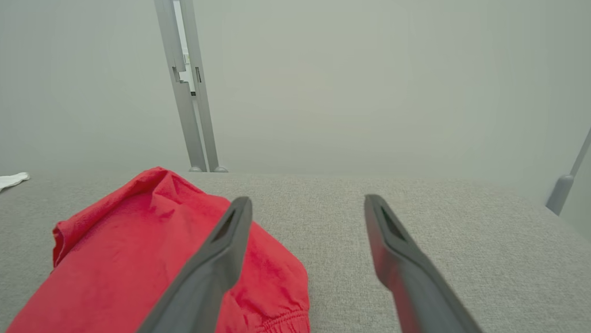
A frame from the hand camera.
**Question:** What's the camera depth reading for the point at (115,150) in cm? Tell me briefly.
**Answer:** Around 80.3 cm.

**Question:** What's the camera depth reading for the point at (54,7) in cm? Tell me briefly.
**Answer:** Around 65.5 cm.

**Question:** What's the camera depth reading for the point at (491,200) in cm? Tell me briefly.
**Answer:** Around 39.8 cm.

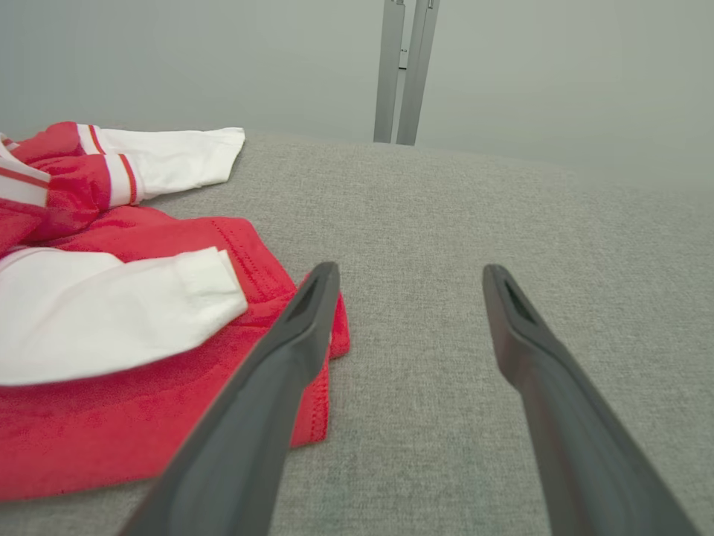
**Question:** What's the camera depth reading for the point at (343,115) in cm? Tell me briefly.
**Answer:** Around 65.0 cm.

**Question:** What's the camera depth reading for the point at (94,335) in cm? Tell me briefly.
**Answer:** Around 14.4 cm.

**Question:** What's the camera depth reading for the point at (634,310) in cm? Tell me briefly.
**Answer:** Around 20.4 cm.

